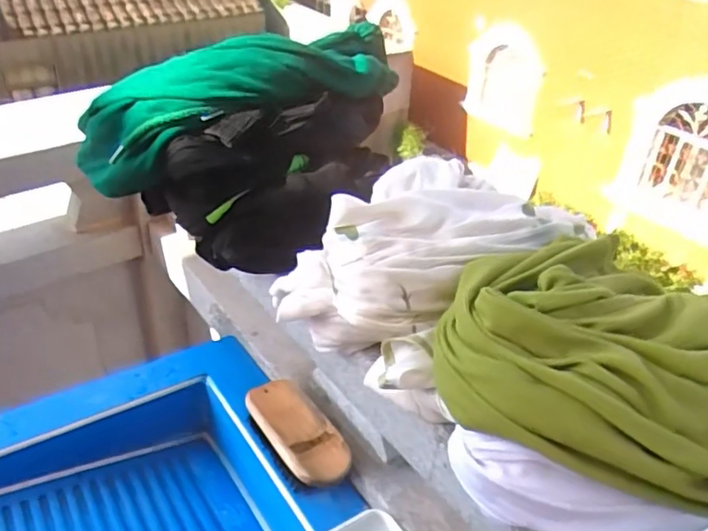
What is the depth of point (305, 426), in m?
0.57
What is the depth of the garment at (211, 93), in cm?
54.9
